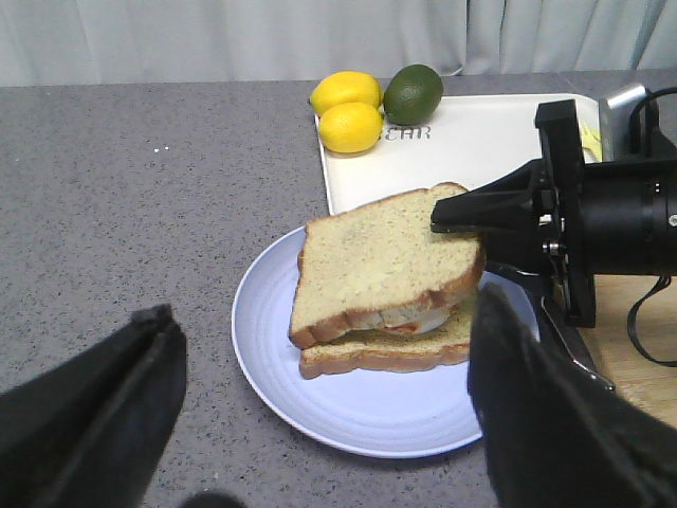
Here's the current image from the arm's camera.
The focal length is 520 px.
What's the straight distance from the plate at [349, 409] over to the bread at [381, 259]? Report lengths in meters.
Best guess: 0.104 m.
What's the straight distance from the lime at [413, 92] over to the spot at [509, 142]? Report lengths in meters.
Best guess: 0.132 m.
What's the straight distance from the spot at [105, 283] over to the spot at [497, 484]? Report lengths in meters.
Best guess: 0.414 m.
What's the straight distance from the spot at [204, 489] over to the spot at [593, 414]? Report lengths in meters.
Best guess: 0.298 m.
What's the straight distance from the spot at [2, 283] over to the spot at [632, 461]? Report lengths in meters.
Best guess: 0.492 m.
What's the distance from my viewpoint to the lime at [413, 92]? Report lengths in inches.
Somewhere near 24.2 in.
